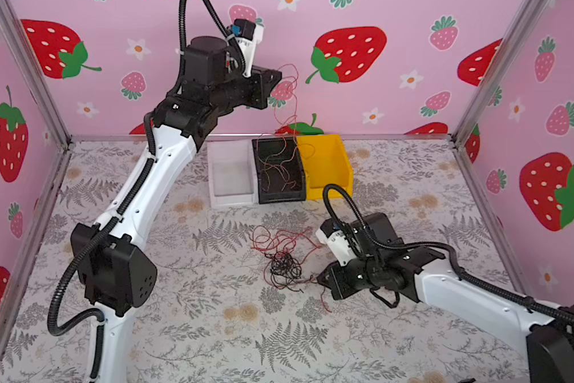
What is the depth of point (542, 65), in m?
0.943
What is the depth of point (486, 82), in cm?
111.6
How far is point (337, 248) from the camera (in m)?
0.814
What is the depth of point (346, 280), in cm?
77.8
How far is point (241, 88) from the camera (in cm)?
71.1
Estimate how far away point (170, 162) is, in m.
0.587
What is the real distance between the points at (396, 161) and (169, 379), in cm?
81.8
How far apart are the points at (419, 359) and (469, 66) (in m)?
0.746
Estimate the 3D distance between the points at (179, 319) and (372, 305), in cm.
42.2
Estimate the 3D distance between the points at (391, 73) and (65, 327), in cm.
97.7
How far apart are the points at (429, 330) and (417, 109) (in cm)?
62.6
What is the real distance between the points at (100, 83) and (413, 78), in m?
0.840
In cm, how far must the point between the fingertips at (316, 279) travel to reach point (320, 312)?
8.3
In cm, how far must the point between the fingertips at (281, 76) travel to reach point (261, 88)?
10.7
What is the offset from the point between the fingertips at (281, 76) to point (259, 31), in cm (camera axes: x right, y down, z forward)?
-4.5, -5.7, -8.3
